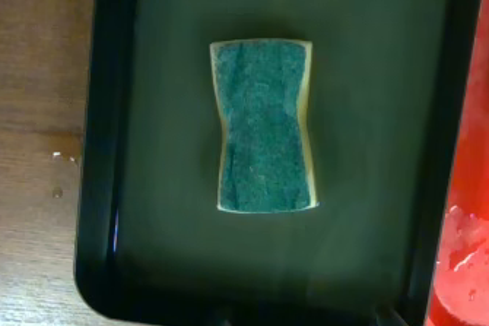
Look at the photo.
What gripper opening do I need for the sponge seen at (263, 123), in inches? Approx. 1.8 inches
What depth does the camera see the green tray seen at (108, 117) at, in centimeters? Approx. 26.0 centimeters
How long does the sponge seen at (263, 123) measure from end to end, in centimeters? Approx. 9.1 centimeters
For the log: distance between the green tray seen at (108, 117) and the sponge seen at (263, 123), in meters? Approx. 0.087 meters
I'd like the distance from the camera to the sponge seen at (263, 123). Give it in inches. Approx. 9.8 inches
